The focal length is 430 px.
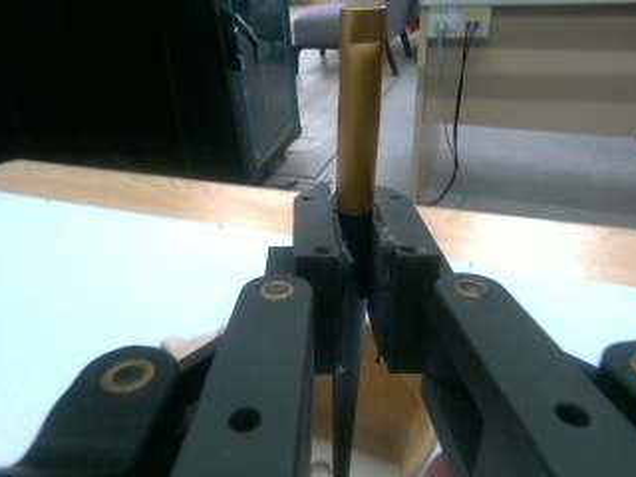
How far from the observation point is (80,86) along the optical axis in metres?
1.322

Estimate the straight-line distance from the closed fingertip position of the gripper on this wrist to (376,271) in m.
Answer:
0.020

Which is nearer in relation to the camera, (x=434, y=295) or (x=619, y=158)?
(x=434, y=295)

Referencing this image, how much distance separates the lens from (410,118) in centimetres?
240.1

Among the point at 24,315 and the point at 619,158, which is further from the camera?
the point at 619,158

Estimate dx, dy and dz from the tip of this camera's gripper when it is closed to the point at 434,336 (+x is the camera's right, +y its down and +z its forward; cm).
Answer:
(1.3, 1.2, -3.3)

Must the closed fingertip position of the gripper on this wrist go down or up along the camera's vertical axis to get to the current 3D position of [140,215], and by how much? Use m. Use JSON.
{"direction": "up", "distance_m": 0.027}

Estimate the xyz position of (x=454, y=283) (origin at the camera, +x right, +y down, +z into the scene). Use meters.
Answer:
(0.024, 0.008, 0.077)

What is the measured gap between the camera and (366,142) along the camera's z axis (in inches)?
3.74

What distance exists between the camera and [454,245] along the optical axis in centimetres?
35.3

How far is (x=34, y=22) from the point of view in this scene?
1197 millimetres

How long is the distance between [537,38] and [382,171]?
2.698 ft

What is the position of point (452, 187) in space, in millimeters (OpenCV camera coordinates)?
(547, -207, 1762)

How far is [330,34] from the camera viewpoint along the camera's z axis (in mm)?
2974

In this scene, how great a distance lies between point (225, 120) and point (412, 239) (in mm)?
1431

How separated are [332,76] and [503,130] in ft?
4.842

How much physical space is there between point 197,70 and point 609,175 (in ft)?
5.300

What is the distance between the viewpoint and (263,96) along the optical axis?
1705 mm

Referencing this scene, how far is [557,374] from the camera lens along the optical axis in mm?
56

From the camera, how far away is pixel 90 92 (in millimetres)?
1322

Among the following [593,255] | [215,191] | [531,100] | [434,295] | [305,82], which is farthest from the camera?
[305,82]

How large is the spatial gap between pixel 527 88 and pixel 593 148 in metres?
0.911

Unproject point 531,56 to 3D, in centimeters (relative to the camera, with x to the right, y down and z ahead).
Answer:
(61.2, -52.2, 123.1)

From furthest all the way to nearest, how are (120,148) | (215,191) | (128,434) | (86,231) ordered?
1. (120,148)
2. (215,191)
3. (86,231)
4. (128,434)

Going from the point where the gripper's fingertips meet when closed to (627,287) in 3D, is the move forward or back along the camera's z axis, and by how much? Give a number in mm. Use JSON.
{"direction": "forward", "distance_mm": 160}

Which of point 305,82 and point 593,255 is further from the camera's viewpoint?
point 305,82

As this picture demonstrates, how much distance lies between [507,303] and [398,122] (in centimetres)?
241.8
